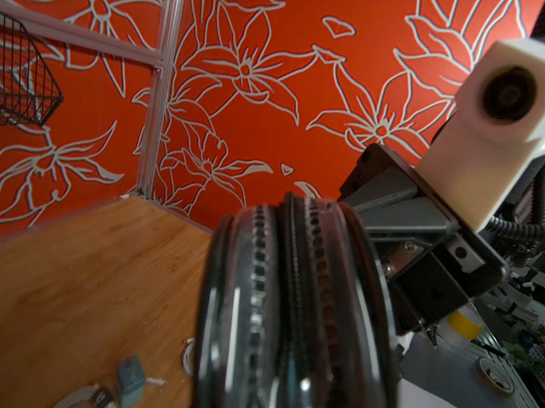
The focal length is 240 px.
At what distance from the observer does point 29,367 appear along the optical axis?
0.379m

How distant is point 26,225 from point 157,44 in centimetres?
52.2

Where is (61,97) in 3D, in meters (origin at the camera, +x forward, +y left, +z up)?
(0.377, 0.302, 0.145)

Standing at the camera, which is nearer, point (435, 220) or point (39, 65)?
point (435, 220)

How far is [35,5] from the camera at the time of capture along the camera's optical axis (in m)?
0.445

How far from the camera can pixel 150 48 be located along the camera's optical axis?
0.682 m

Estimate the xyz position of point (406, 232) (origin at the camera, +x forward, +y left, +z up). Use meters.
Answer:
(0.115, -0.068, -0.013)

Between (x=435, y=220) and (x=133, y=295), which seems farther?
(x=133, y=295)

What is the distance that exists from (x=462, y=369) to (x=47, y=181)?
1.128 m

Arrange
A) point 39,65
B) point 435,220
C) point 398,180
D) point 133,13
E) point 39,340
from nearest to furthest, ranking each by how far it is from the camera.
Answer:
1. point 435,220
2. point 398,180
3. point 39,340
4. point 39,65
5. point 133,13

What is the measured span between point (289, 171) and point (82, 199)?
0.561 metres

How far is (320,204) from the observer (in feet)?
0.265

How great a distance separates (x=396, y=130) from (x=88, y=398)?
755 mm

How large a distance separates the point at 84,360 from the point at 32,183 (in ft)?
1.275

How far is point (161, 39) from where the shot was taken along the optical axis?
694 millimetres

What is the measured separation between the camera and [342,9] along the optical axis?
55.9 centimetres

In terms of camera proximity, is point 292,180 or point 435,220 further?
point 292,180

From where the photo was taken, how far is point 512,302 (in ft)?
3.274

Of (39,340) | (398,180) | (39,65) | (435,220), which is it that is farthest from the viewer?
(39,65)

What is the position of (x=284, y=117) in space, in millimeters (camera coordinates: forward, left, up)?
(677, -39, 232)

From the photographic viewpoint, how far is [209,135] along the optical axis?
0.766 meters

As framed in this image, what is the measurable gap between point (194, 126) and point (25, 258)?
47.5 cm

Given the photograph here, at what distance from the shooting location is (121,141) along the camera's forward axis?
728 millimetres
